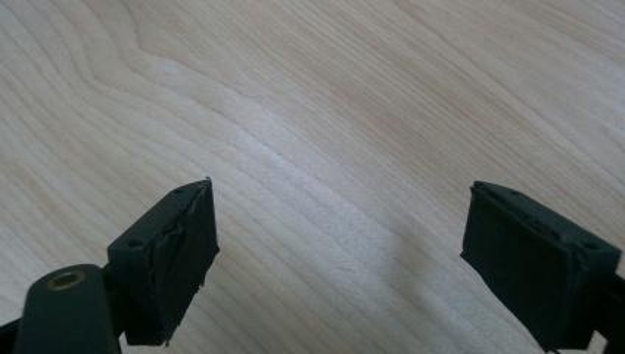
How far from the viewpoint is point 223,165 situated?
135 mm

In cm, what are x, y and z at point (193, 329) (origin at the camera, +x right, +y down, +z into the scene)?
(-4.3, 5.6, 11.6)

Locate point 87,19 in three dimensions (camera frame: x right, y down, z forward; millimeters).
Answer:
(-109, -76, 155)

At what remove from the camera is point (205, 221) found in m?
0.089

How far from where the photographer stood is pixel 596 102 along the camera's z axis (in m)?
0.147

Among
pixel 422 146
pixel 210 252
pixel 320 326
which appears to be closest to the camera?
pixel 210 252

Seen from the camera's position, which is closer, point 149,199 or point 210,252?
point 210,252

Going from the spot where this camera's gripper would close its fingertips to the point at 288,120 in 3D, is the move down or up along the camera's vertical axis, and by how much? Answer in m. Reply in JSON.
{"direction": "up", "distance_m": 0.031}

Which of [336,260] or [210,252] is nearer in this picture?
[210,252]

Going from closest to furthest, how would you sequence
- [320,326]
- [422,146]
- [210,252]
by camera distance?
[210,252] → [320,326] → [422,146]

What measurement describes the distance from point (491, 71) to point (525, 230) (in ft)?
0.351

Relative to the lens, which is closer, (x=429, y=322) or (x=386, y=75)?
(x=429, y=322)

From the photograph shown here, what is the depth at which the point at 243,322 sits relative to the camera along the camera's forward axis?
0.384 feet

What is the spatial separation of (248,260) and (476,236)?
80 mm

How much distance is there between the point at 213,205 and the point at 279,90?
71mm

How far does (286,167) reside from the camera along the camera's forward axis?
0.135 m

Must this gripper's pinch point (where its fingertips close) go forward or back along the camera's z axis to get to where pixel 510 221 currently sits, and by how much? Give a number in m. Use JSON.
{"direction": "back", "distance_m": 0.036}

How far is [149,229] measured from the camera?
67mm

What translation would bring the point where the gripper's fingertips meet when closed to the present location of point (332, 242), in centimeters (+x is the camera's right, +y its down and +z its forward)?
(-0.1, 1.9, 1.4)

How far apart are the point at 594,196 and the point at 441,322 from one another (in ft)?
0.282

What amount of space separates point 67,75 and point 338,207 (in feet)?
0.447

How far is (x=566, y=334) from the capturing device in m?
0.065

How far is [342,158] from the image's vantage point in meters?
0.137

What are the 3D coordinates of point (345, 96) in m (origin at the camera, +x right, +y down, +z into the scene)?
(0.015, -0.036, 0.146)

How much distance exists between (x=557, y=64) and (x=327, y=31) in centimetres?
11.2

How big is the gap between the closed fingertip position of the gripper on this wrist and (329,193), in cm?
2.0

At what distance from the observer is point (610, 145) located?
14.1 centimetres
